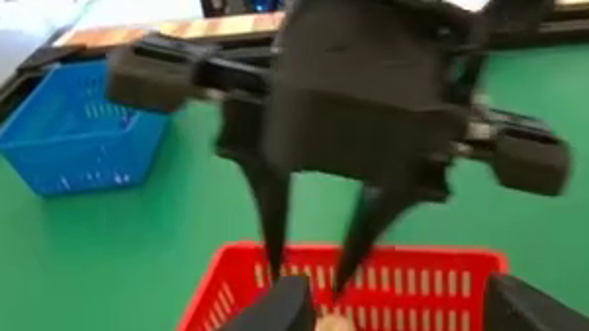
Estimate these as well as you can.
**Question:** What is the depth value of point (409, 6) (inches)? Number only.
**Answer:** 7.0

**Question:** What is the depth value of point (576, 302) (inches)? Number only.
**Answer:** 13.5

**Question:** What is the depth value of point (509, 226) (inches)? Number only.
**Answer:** 16.1

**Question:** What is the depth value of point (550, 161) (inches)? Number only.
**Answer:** 9.0

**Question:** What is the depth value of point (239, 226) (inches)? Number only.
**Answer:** 17.7

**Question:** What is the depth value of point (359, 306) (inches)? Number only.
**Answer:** 13.3

